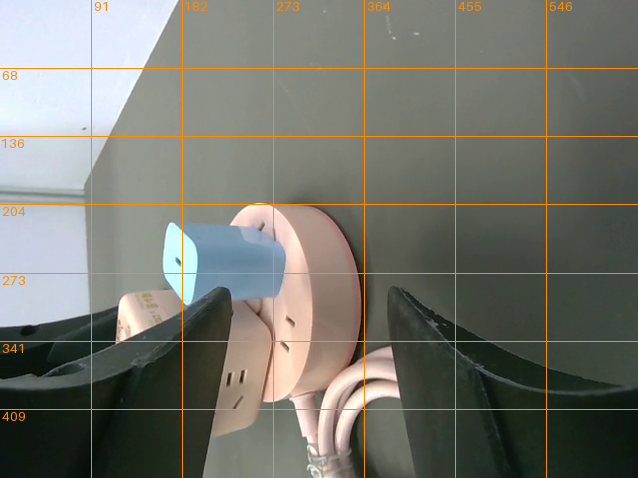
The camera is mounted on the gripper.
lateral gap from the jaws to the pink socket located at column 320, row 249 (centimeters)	0.5 to the right
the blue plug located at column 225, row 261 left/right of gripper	left
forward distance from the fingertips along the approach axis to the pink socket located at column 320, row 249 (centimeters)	2.9
